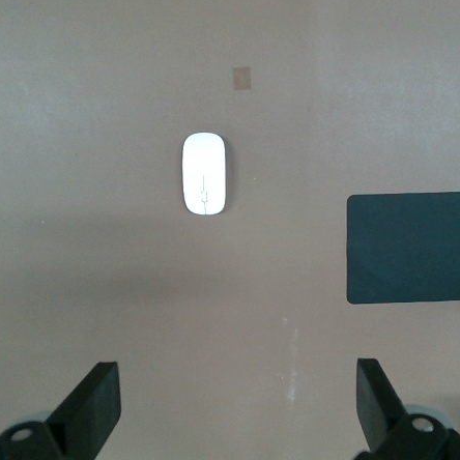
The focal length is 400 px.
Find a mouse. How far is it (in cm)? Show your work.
Position in the image: (203, 154)
Edges: (204, 133), (204, 214)
Span in pixels = 214 - 133 = 81 px
Physical span ≈ 11.3 cm
Distance from the camera = focal length * physical span / span in pixels = 400 * 11.3 / 81 = 55.8 cm
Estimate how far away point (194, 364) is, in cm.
60.4
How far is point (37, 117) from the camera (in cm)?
54.7
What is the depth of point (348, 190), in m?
0.567
